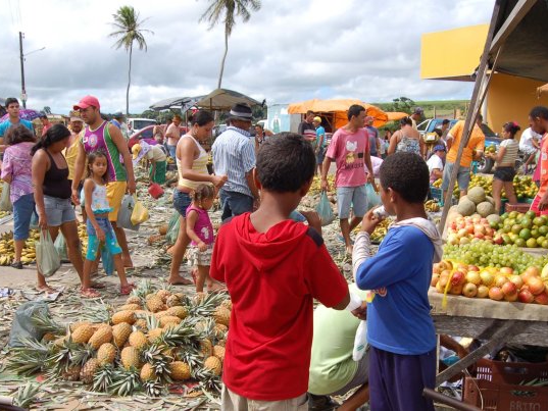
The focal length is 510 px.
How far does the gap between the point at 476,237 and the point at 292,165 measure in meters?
4.04

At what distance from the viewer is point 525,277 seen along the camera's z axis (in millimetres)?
3269

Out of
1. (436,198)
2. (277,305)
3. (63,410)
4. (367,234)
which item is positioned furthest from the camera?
(436,198)

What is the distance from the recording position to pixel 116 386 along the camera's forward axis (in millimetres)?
3941

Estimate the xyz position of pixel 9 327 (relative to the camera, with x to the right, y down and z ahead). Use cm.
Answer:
(-269, 125, 516)

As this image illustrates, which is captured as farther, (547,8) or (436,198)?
(436,198)

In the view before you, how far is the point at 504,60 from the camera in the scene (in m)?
6.56

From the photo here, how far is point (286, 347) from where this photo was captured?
2.22 m

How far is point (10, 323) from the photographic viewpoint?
17.3ft

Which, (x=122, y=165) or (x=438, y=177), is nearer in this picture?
(x=122, y=165)

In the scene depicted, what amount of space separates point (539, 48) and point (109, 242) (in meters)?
5.46

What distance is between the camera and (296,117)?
115 feet

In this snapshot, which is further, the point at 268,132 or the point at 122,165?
the point at 268,132

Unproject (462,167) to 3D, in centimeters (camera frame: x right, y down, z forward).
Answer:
(361, -72, 968)

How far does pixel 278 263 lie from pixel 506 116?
84.2 feet

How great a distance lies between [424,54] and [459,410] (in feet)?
81.6

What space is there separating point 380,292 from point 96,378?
8.32 ft

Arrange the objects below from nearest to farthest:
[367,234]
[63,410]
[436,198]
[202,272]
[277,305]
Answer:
[277,305] < [367,234] < [63,410] < [202,272] < [436,198]

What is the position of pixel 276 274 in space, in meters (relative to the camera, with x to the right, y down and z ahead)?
(0.01, 0.30, 2.16)

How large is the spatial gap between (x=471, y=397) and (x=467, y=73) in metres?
21.9

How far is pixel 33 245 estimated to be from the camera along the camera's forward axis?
8051 millimetres

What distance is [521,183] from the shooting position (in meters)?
10.1

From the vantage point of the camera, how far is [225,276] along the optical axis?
233cm
